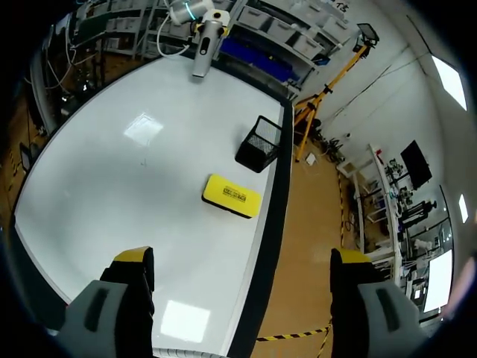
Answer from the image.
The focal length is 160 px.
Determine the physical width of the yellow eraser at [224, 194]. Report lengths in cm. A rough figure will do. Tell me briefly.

The width across the yellow eraser at [224, 194] works out to 5 cm.

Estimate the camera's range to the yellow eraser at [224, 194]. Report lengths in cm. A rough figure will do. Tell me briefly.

The yellow eraser at [224, 194] has a depth from the camera of 29 cm.

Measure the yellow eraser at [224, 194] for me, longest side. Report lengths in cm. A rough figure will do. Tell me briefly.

The estimated length of the yellow eraser at [224, 194] is 11 cm.

